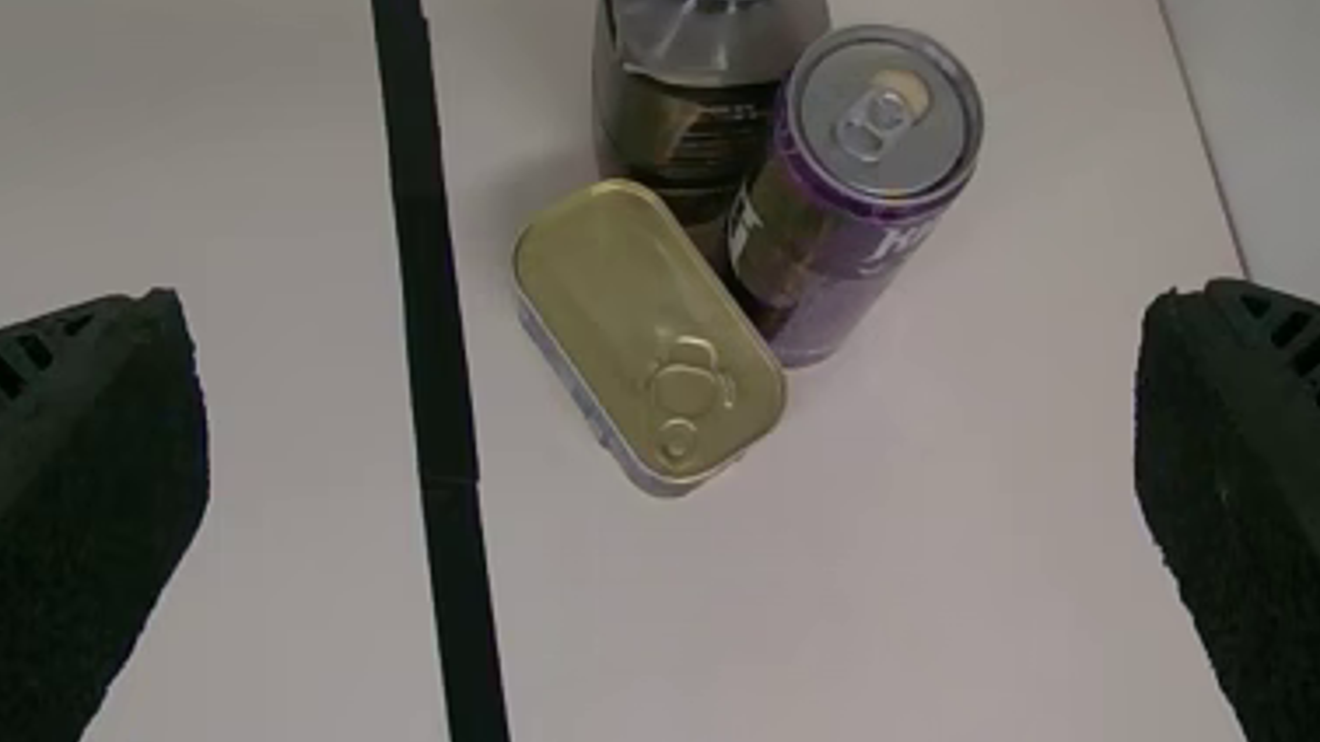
- the tin breadth: 0.059 m.
- Euclidean the tin at pixel (649, 341)–the can at pixel (849, 180): 0.111 m.
- the tin camera range: 0.441 m.
- depth of the can: 0.361 m.
